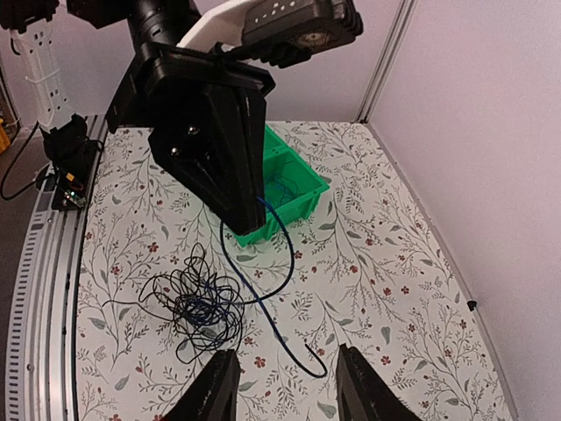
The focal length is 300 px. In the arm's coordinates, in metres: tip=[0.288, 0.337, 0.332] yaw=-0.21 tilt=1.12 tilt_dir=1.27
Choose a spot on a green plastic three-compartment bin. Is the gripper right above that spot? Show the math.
Green plastic three-compartment bin: pixel (291, 203)
Spot straight below the gripper: (245, 397)
Offset right in the image ≈ 0.062 m
Offset up in the image ≈ 0.291 m
Image right, in the arm's axes = (cos(yaw), sin(yaw)) = (cos(-0.21), sin(-0.21)) = (0.978, -0.208)
Image up, in the arm's axes = (-sin(yaw), cos(yaw)) = (0.208, 0.978)
Move = offset right × image right + offset up × image up = 0.062 × (0.978, -0.208) + 0.291 × (0.208, 0.978) = (0.121, 0.272) m
New position = tip + move = (0.288, 0.337) + (0.121, 0.272) = (0.409, 0.609) m
Length of the move = √(0.121² + 0.272²) = 0.298 m
Lined up (within 0.02 m)? 0.298 ≥ 0.02, so no
